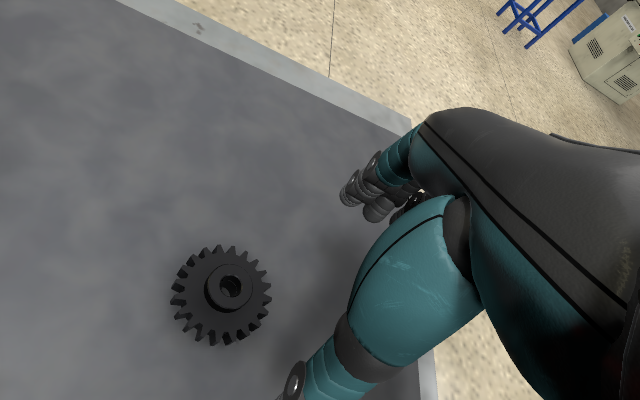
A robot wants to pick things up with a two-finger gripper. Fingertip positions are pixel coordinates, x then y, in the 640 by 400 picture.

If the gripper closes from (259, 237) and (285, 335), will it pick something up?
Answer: No

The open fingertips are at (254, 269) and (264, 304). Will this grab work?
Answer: No

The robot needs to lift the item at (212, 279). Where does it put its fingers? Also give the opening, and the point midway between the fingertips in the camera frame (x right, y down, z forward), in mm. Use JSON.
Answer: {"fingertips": [[181, 252], [263, 336]], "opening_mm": 90, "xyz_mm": [-75, 72, 296]}

